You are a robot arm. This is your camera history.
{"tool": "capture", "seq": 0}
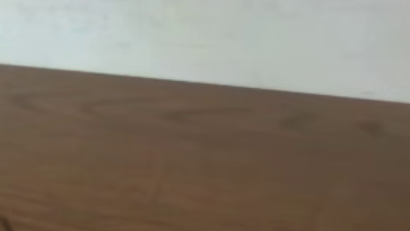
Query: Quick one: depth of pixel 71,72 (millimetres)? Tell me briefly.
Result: Roughly 632 mm from the viewpoint.
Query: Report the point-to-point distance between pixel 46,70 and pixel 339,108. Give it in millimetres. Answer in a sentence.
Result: It comes to 391 mm.
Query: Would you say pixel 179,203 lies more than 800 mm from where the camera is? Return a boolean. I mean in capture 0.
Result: false
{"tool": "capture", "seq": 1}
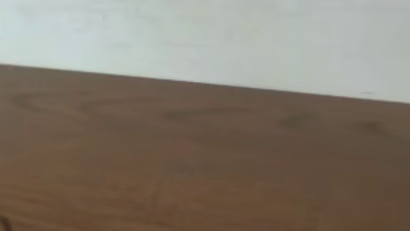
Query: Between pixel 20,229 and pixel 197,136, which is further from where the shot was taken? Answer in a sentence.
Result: Pixel 197,136 is further.
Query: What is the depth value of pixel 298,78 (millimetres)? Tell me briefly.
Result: Maybe 586 mm.
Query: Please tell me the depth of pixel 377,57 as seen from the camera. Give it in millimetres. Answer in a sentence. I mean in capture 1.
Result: That's 561 mm.
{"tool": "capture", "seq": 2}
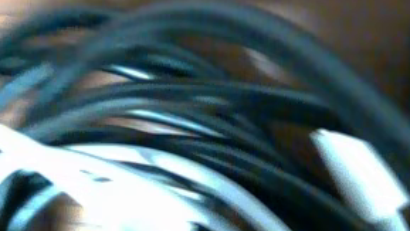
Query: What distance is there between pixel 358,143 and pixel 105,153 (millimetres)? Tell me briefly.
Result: About 46 mm apart.
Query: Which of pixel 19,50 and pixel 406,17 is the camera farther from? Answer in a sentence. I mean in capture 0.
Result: Pixel 19,50 is further.
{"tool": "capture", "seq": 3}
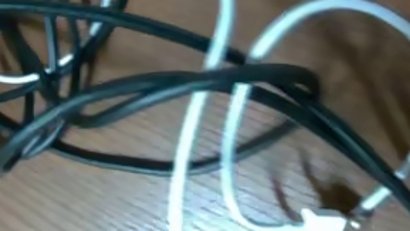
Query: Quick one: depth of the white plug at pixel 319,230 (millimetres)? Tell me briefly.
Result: Looks like 164 mm.
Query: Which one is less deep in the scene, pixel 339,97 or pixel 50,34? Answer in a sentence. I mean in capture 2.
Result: Pixel 339,97 is closer to the camera.
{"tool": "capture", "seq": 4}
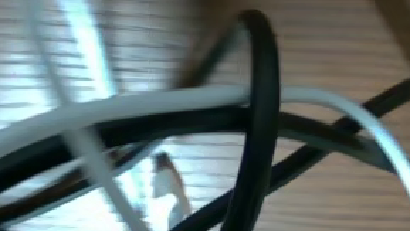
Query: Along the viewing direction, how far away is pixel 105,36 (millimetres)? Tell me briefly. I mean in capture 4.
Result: Somewhere near 126 mm.
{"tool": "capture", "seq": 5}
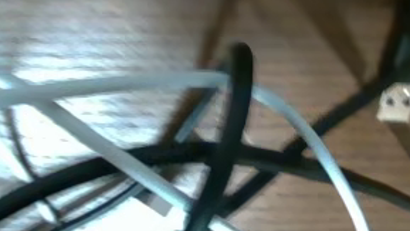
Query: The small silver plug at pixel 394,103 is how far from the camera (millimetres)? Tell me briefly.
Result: Approximately 144 mm.
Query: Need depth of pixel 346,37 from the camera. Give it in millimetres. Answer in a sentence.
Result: Pixel 346,37 sits about 138 mm away.
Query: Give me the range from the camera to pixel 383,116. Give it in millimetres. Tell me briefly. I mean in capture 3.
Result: About 169 mm.
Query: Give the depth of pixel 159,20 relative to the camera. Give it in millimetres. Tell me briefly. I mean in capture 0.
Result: 585 mm or so.
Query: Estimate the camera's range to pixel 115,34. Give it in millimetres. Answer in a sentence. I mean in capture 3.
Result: I'd say 204 mm.
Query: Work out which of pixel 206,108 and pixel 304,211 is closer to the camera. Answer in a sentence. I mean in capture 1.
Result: It's pixel 304,211.
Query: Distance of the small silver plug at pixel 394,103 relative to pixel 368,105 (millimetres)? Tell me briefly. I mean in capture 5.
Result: About 8 mm, straight-line.
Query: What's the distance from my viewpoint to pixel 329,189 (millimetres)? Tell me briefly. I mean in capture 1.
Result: 411 mm.
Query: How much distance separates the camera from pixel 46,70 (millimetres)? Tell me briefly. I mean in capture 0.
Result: 635 mm from the camera.
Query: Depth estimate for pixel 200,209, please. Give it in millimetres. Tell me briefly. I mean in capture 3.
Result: 190 mm or so.
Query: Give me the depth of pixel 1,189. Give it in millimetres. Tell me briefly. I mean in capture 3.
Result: Looks like 224 mm.
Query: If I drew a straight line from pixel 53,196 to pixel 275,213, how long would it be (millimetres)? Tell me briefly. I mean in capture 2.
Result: 52 mm or so.
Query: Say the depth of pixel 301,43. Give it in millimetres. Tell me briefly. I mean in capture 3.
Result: Close to 179 mm.
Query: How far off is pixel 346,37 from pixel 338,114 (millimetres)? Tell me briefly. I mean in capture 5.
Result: approx 24 mm
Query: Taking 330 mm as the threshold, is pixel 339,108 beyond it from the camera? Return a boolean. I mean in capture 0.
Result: true
